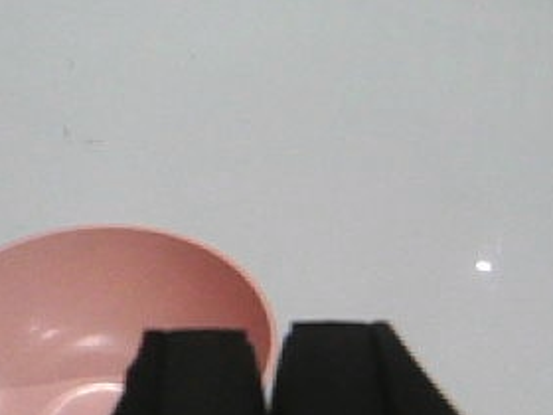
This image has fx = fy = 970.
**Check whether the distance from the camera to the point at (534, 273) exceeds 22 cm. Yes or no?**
Yes.

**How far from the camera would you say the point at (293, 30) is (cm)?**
74.4 cm.

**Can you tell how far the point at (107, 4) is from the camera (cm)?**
75.7 cm.

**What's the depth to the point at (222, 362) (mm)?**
103 mm.

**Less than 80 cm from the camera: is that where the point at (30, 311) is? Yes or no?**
Yes.

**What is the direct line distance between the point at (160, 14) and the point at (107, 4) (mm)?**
45 mm.

